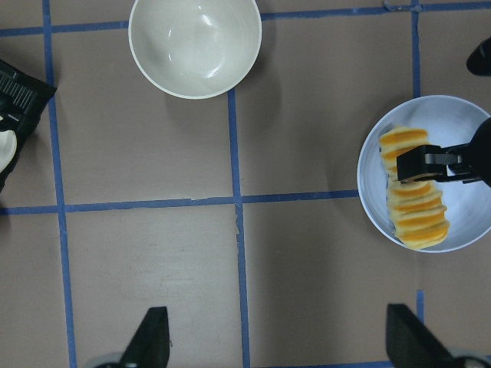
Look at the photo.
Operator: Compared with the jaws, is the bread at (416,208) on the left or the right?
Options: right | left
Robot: right
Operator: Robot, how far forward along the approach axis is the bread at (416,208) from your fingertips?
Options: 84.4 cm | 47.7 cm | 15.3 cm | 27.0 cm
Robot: 27.0 cm
